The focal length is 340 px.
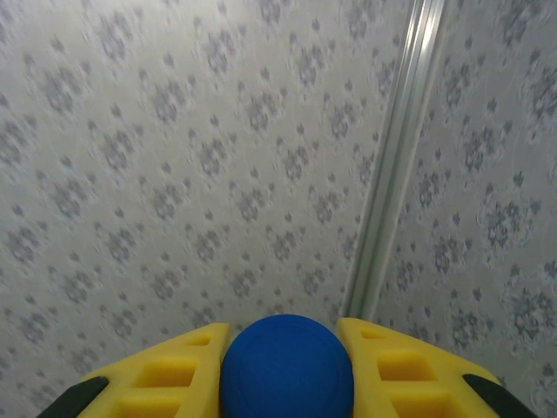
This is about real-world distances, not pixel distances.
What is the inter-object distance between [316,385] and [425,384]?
0.022 m

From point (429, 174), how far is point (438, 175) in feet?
0.050

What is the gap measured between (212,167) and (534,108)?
357mm

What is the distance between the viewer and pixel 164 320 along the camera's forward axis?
518 millimetres

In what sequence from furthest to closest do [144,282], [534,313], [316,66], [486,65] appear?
1. [144,282]
2. [316,66]
3. [486,65]
4. [534,313]

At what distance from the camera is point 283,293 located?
55.4cm

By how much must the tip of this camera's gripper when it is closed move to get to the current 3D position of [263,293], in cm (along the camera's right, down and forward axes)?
(-2.7, 10.0, 45.1)

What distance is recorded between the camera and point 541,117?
0.994 ft

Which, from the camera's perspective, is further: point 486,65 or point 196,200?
point 196,200

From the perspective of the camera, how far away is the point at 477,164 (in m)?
0.369

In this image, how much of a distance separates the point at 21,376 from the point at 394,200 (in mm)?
604

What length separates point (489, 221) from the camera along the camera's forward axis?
352mm

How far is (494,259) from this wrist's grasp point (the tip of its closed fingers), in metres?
0.333

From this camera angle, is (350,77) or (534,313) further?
(350,77)

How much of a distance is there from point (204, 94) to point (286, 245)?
9.67 inches

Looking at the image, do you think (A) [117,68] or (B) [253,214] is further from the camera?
(B) [253,214]

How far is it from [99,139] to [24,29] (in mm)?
129

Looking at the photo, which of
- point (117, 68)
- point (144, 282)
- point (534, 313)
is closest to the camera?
point (534, 313)

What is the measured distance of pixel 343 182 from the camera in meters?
0.510

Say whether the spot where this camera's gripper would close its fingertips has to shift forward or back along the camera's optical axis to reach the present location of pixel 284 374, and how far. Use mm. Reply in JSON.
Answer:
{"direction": "back", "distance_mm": 22}

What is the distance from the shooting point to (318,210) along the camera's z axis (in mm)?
515

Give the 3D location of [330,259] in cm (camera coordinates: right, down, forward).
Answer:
(8.2, 8.1, 55.3)

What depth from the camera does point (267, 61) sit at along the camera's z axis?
42.4 cm

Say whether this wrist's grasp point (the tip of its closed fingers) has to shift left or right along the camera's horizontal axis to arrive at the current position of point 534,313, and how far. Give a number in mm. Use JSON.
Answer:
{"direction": "right", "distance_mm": 229}

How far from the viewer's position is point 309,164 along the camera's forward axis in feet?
1.596

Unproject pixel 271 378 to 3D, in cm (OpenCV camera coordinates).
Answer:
(-0.2, 3.5, 7.1)

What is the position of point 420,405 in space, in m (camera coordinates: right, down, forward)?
(0.024, 0.034, 0.058)
